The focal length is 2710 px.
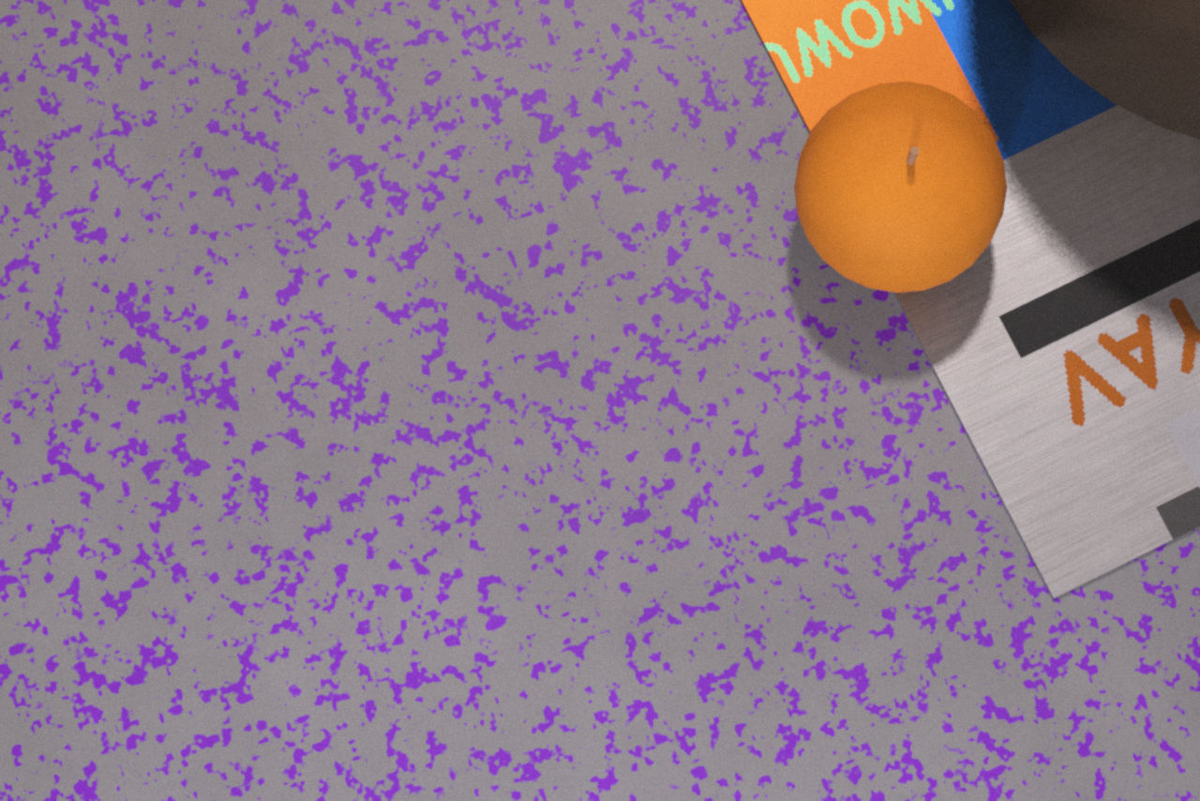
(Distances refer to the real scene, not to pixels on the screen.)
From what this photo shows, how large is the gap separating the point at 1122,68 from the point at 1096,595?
15.8 cm

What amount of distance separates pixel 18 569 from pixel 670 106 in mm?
244

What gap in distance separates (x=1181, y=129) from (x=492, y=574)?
0.251 metres

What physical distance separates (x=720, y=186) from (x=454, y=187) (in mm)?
82

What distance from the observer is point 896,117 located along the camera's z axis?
781 mm

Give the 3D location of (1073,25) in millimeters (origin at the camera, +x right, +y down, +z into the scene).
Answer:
(141, -112, 809)

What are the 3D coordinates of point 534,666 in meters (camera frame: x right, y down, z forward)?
(-0.019, 0.079, 0.809)

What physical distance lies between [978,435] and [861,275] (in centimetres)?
6.6

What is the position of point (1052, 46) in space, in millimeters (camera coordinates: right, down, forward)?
(140, -109, 838)

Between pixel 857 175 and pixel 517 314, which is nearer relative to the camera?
pixel 857 175

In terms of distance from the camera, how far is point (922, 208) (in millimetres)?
776

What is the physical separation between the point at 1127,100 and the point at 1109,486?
0.390 feet

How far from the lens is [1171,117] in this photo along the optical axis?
82.6cm

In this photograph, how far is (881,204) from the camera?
2.548ft

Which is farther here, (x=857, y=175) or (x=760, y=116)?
(x=760, y=116)

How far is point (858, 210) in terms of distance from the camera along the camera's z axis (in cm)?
77.9

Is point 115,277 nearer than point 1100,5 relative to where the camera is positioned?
No

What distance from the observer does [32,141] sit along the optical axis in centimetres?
84.0

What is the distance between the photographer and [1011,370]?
0.824m

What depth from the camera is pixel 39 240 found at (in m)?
0.834

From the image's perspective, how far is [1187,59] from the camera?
77.5 centimetres
